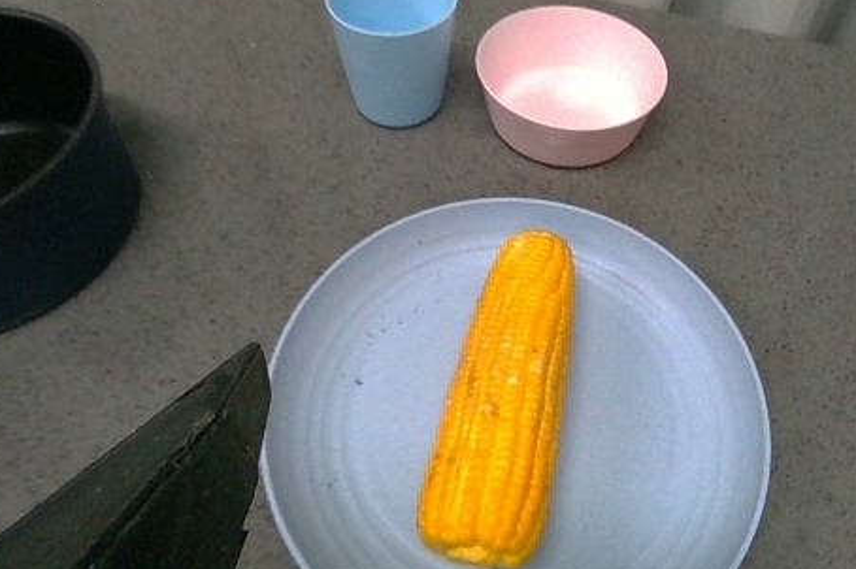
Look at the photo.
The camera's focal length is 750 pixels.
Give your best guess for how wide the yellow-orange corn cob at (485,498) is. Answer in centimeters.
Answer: 4.8 cm, roughly.
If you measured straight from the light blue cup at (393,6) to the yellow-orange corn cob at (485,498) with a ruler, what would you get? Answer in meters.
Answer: Around 0.320 m.
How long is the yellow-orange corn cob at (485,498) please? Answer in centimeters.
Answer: Around 15.2 cm long.
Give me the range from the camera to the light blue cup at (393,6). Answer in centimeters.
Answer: That's 48.8 cm.
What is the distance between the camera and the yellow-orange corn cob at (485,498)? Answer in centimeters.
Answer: Maybe 28.3 cm.
